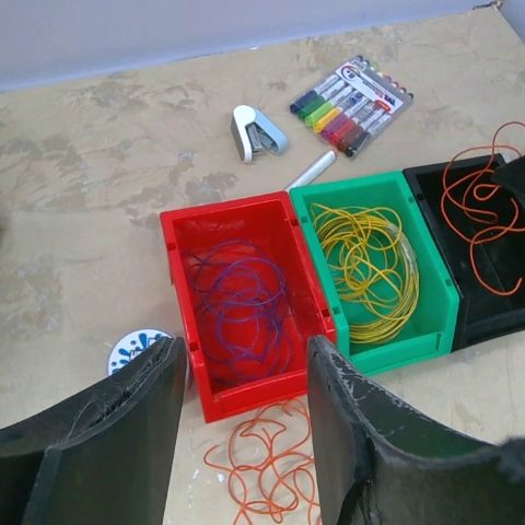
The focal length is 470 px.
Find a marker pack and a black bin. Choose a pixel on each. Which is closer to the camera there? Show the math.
Marker pack: pixel (350, 106), depth: about 58.1 cm
Black bin: pixel (518, 256), depth: about 48.7 cm
Comparison: 48.7 < 58.1
Answer: black bin
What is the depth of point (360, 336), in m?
0.442
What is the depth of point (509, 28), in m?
0.707
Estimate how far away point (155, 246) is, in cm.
48.4
